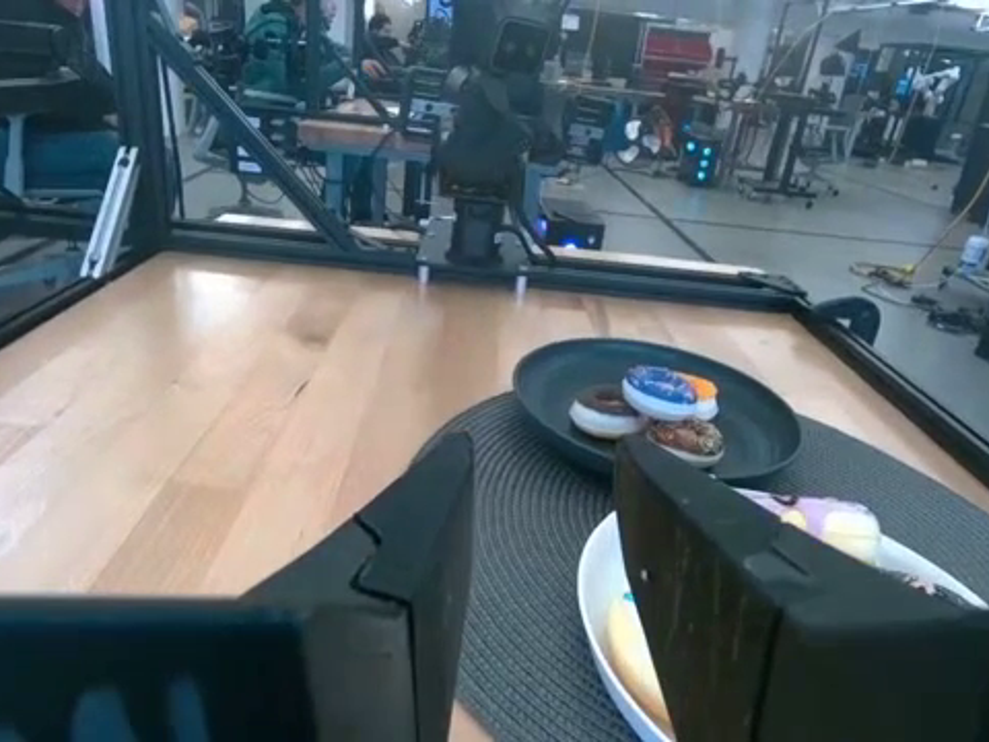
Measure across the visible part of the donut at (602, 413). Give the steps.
Real span ≈ 3.5 cm
Edges: (584, 431), (625, 400)
Span in the image = √((625 − 584)² + (431 − 400)²) = 51 px
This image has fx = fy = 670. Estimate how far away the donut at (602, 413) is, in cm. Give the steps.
Depth = focal length × real span ÷ span in the image = 670 × 3.5 ÷ 51 = 46.0 cm
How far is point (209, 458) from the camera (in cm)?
39.0
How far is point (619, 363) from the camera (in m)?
0.523
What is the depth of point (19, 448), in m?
0.379
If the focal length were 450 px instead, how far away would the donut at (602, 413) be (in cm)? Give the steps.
Depth = focal length × real span ÷ span in the image = 450 × 3.5 ÷ 51 = 30.9 cm
